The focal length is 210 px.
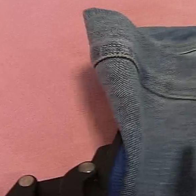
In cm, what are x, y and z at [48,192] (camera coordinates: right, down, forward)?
(-2.3, 3.9, 8.1)

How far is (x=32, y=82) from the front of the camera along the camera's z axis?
19.7cm

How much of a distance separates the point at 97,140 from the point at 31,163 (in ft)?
0.187

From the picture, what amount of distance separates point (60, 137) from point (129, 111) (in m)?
0.072

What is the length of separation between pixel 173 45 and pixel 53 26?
0.463ft

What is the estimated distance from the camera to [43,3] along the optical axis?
0.871 feet

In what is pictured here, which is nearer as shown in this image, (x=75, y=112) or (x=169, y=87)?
(x=169, y=87)

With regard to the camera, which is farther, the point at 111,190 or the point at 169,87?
the point at 169,87

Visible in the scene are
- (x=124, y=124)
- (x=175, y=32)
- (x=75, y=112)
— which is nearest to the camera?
(x=124, y=124)

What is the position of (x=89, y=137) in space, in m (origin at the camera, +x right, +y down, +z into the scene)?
(-0.007, 0.031, 0.161)

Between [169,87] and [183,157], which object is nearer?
[183,157]

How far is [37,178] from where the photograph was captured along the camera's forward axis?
14.8cm

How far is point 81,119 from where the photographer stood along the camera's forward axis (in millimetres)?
171

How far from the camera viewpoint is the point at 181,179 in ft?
0.380

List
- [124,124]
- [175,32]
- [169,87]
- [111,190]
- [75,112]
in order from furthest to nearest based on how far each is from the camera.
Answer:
[175,32]
[75,112]
[169,87]
[124,124]
[111,190]

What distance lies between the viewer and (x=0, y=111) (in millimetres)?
183

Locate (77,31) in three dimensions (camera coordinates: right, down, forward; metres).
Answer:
(-0.026, -0.073, 0.228)

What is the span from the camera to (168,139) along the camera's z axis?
0.133 m

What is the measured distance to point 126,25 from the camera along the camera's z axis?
14.4cm

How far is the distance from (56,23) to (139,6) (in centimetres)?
10.7

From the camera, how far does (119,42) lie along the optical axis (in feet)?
0.439

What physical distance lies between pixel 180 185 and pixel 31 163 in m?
0.110
